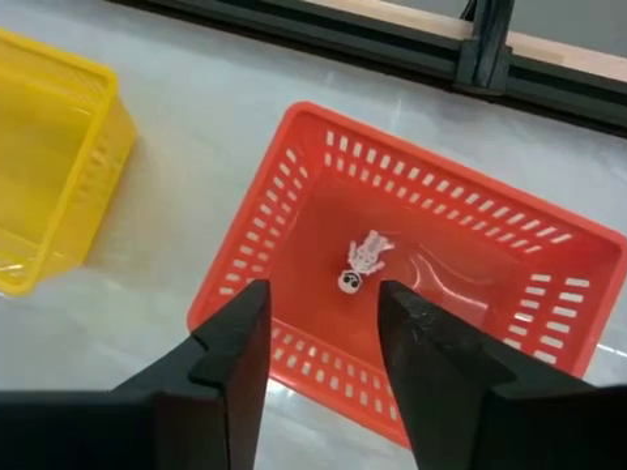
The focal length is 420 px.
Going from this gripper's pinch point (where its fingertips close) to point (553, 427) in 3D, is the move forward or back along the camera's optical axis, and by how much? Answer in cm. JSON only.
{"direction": "back", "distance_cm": 6.0}

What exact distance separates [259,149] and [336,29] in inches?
3.16

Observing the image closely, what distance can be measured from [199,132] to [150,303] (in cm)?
10.3

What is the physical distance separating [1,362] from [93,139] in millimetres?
152

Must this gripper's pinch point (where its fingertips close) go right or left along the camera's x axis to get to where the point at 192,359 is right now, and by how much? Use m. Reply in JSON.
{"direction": "left", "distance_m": 0.024}

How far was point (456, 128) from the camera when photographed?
0.24m

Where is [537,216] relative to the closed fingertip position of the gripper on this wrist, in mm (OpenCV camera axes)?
(89, -26, 75)

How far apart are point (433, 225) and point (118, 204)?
18.0 centimetres

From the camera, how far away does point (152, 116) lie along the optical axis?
25.2 centimetres

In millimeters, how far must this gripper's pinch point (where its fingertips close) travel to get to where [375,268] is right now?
118

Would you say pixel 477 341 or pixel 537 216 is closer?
pixel 477 341

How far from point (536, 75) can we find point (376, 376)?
175 mm

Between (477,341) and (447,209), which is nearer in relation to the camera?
(477,341)

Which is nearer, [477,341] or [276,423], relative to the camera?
[477,341]

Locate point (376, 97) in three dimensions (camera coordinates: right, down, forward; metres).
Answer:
(0.036, -0.079, 0.246)

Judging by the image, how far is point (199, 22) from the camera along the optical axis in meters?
0.25

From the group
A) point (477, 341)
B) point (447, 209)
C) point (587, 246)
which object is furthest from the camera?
point (447, 209)

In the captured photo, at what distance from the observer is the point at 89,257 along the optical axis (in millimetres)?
244

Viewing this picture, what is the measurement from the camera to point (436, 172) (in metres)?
0.19

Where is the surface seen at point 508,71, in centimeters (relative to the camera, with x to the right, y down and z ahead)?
(10.0, -8.4, 22.2)

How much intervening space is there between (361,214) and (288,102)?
0.257 feet

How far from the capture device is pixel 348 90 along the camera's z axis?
9.72 inches

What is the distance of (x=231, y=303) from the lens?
9.0cm

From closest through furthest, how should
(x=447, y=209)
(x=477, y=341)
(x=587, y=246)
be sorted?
(x=477, y=341) → (x=587, y=246) → (x=447, y=209)

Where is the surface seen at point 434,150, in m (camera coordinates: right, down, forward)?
(0.066, -0.047, 0.240)

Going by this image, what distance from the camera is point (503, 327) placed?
222 mm

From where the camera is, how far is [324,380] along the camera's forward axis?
0.19 meters
